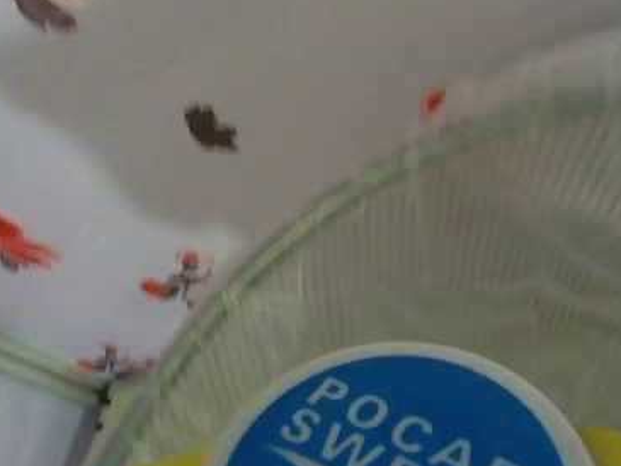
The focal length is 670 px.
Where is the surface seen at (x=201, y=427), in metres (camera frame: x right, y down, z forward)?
(-0.033, 0.059, 0.210)

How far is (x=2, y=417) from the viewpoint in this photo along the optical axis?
77.7 cm

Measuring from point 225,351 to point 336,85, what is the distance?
217mm

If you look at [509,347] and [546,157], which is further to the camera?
[509,347]

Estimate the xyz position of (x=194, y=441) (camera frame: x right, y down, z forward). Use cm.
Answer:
(-3.5, 6.3, 21.0)

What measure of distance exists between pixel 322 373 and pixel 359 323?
128mm

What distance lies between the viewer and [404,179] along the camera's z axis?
18.2 cm

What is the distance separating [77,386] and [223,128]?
0.512 metres

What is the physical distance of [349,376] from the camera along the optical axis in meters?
0.079

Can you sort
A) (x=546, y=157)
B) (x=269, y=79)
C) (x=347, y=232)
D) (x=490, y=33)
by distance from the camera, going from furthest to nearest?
(x=269, y=79) → (x=490, y=33) → (x=347, y=232) → (x=546, y=157)

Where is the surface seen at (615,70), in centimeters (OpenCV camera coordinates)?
(6.8, -3.7, 14.0)

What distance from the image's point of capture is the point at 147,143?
1.506 feet

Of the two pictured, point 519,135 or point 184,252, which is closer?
point 519,135

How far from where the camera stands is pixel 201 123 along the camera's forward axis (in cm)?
43.3

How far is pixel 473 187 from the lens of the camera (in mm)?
175

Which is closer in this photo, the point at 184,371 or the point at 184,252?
the point at 184,371

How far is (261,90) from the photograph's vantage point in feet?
1.308

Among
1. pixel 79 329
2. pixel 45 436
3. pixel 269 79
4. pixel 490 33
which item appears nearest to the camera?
pixel 490 33

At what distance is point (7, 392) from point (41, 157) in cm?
40.1

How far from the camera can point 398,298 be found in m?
0.204

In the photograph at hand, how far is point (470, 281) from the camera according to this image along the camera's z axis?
19.5cm

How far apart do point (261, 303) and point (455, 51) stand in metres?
0.207
